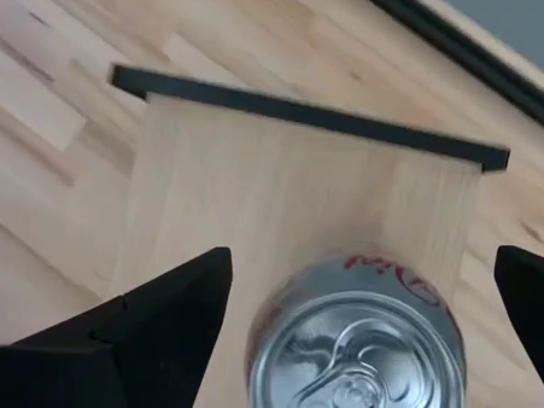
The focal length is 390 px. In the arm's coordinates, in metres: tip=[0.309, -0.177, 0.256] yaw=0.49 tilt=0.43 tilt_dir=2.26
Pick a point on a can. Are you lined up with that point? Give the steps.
Can: pixel (356, 337)
Where the gripper would land: (367, 238)
Offset right in the image ≈ -0.004 m
Offset up in the image ≈ -0.020 m
Image right, in the arm's axes = (cos(yaw), sin(yaw)) = (cos(0.49), sin(0.49)) = (0.882, 0.471)
Image up, in the arm's axes = (-sin(yaw), cos(yaw)) = (-0.471, 0.882)
Move = offset right × image right + offset up × image up = -0.004 × (0.882, 0.471) + (-0.020) × (-0.471, 0.882) = (0.006, -0.020) m
Target = tip + move = (0.309, -0.177) + (0.006, -0.020) = (0.315, -0.197) m
Distance to move = √(0.006² + (-0.020)²) = 0.021 m
Lined up (within 0.02 m)? 0.021 ≥ 0.02, so no
